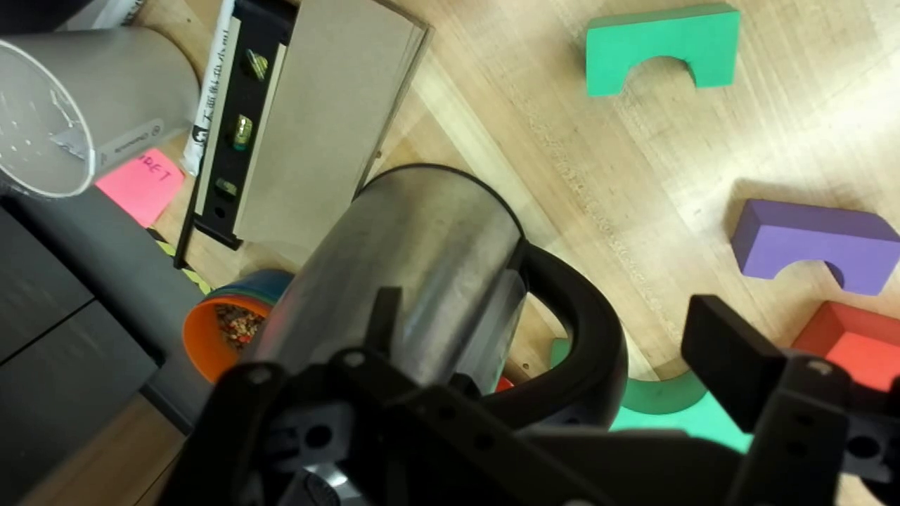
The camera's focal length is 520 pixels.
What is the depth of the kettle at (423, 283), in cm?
30.6
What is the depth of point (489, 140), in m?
0.365
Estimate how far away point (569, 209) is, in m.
0.375
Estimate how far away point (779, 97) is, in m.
0.305
